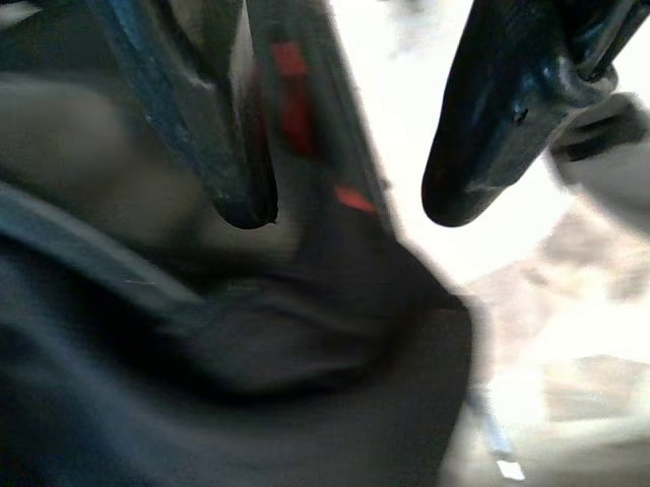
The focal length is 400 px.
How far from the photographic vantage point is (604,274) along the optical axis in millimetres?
937

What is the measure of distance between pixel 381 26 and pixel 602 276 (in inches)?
30.00

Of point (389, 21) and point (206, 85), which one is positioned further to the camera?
point (389, 21)

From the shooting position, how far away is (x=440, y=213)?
0.290 feet

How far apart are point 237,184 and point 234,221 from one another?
0.58 inches

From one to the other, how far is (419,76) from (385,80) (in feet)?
0.202

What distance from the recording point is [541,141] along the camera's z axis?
0.204 feet

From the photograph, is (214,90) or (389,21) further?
(389,21)

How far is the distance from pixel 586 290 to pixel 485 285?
0.262 meters

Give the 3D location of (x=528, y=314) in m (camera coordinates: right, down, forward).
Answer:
(0.496, 0.159, 0.975)

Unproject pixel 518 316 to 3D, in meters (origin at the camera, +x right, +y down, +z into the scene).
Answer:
(0.470, 0.164, 0.973)

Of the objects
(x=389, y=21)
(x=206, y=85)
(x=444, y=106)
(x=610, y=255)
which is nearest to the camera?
(x=206, y=85)

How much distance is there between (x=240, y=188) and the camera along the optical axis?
0.074 metres

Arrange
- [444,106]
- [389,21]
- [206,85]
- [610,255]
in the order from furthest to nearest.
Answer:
1. [610,255]
2. [389,21]
3. [444,106]
4. [206,85]

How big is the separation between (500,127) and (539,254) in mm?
946

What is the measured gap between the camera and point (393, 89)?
0.707 m

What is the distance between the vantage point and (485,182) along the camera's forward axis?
7.2cm

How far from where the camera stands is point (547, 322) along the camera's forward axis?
3.263ft

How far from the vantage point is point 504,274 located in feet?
2.988

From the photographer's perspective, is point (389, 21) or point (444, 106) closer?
point (444, 106)

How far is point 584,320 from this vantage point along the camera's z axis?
1003 mm

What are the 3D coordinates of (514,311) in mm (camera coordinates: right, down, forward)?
(457, 153, 967)
